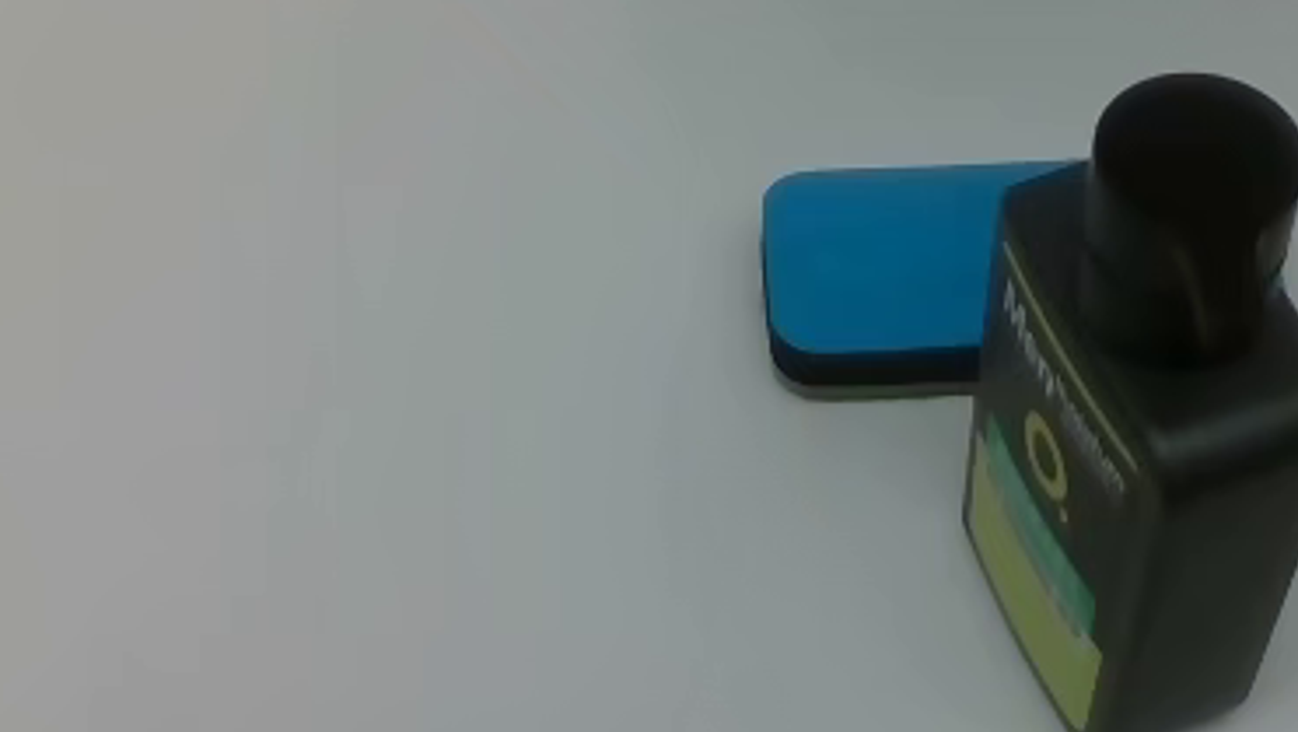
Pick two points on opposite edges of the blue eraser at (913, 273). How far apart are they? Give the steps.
Physical span ≈ 5.0 cm
Edges: (913, 169), (913, 390)
Span in pixels = 390 - 169 = 221 px
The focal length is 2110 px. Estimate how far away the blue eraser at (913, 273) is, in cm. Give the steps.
Depth = focal length * physical span / span in pixels = 2110 * 5.0 / 221 = 47.7 cm
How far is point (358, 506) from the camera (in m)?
0.423
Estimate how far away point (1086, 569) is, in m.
0.360
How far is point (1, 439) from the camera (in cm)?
42.7
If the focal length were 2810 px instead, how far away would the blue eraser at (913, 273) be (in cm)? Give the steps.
Depth = focal length * physical span / span in pixels = 2810 * 5.0 / 221 = 63.6 cm
